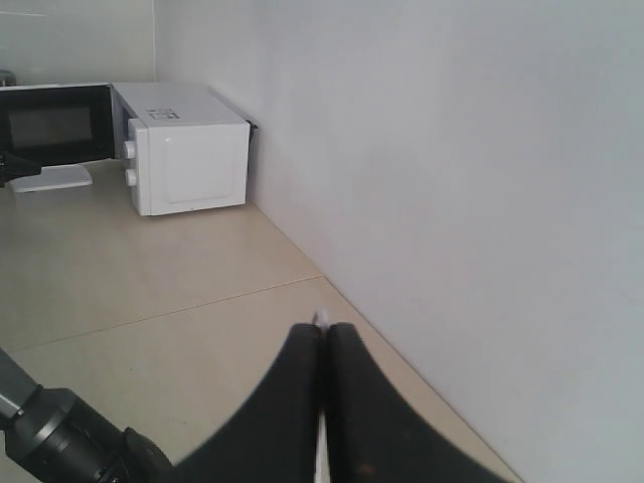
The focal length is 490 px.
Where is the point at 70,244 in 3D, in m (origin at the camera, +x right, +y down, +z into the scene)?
(-0.592, 0.051, 1.187)

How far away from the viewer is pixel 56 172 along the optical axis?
1.486 m

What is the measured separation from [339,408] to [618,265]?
61.7 cm

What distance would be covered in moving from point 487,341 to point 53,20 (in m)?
1.642

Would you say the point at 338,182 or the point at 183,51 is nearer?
the point at 338,182

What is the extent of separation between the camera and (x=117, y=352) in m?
0.902

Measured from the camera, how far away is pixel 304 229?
1249mm

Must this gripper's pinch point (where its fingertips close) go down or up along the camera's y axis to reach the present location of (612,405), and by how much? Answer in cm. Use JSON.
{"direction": "down", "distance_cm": 19.6}

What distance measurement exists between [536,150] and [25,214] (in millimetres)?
1206

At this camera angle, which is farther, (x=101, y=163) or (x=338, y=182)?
(x=101, y=163)

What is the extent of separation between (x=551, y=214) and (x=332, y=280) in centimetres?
59.5

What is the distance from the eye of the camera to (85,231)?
4.062 feet

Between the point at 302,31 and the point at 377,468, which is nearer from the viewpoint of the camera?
the point at 377,468

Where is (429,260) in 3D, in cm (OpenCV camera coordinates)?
(19.1, 6.6, 87.2)

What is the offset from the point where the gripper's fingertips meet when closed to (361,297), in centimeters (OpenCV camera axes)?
(8.8, 12.9, 95.3)

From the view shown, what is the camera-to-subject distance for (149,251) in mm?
1202

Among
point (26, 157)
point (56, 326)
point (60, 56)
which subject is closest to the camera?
point (56, 326)

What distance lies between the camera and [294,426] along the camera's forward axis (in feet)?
0.245

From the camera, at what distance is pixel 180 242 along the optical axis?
1251 millimetres

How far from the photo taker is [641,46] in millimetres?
534

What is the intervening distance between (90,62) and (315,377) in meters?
1.932

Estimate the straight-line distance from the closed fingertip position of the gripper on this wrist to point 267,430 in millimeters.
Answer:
48

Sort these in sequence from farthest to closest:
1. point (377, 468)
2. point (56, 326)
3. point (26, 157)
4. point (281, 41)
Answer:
1. point (26, 157)
2. point (281, 41)
3. point (56, 326)
4. point (377, 468)

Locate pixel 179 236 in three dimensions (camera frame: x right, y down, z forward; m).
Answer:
(-0.361, 0.037, 1.274)

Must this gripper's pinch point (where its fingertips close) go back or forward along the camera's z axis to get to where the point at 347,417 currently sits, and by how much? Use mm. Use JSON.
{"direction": "back", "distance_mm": 41}

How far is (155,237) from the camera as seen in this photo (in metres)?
1.256

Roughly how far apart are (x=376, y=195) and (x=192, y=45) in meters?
1.048
